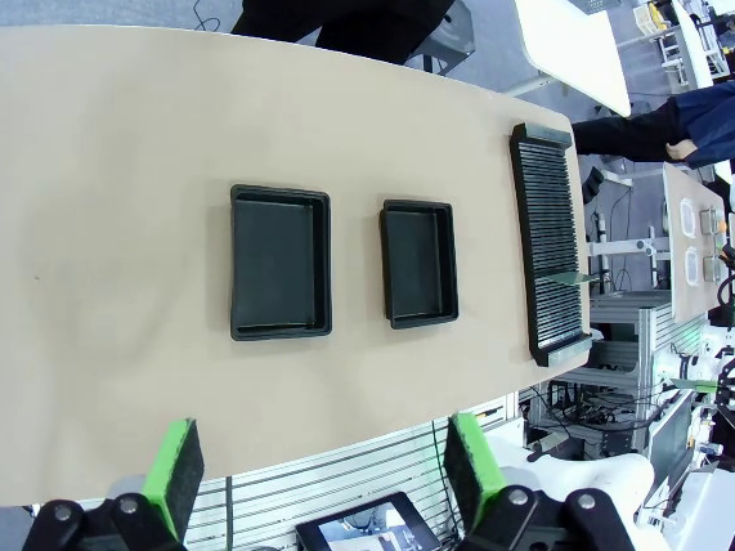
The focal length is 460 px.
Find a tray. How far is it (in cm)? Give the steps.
Pixel: (281, 283)
Opposite edges: (233, 263), (330, 263)
Size in pixels = 330 - 233 = 97 px
Actual size ≈ 12.8 cm
Depth = focal length · actual size / size in pixels = 460 · 12.8 / 97 = 60.7 cm
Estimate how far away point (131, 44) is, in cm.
50.8
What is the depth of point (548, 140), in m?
0.848
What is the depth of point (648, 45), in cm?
367.2
